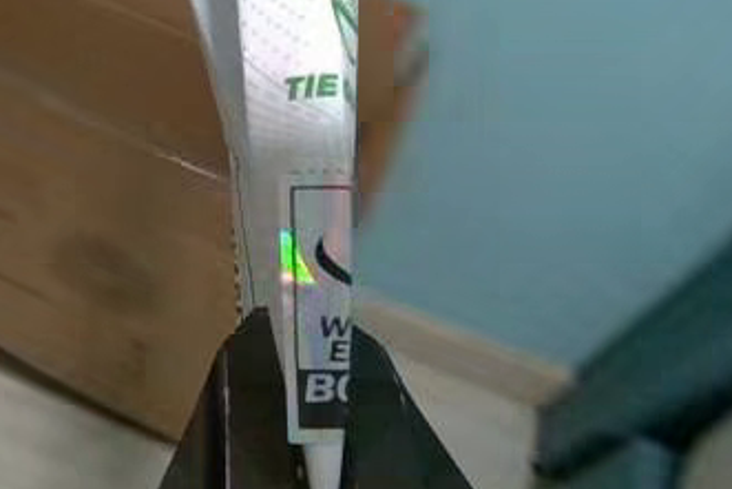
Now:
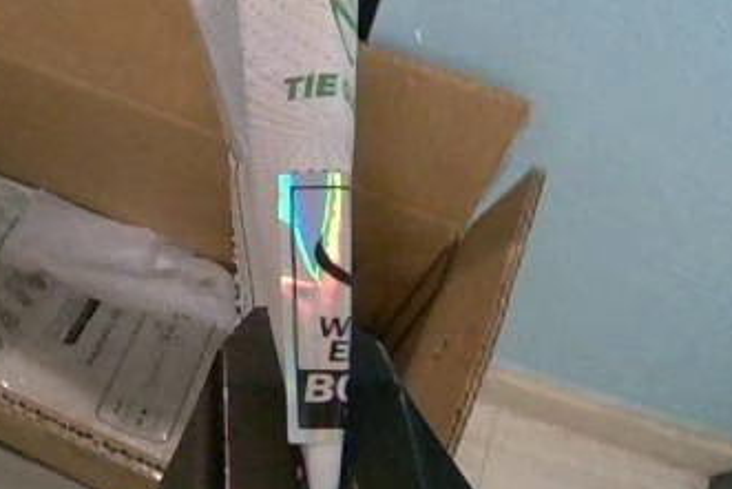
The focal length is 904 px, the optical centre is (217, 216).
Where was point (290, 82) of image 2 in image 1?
moved
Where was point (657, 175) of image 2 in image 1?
[489, 88]
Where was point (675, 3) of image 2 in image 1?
out of view
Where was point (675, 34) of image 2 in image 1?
out of view
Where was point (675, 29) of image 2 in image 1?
out of view
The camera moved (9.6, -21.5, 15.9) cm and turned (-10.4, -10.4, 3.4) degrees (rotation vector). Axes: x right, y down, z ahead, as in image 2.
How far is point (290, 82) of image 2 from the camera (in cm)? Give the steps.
Match in image 1: it moved, so can't triangulate
Depth ≈ 6.5 cm
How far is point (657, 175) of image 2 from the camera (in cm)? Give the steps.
Match in image 1: (489, 88)
Lens distortion: small
Corrected for the turn = (489, 88) rotated by (10.4, 10.4, -3.4) degrees = (685, -127)
Disparity in y = -127 - 175 = -302 px
Pixels from centre = -127 - 216 = -343 px
Depth = (focal length * move down - pixels from centre * move ahead) / disparity = (904 * (-21.5) - (-343) * 15.9) / (-302) = (-19436 - (-5453.7)) / (-302) = -13982.3 / (-302) = 46.3 cm
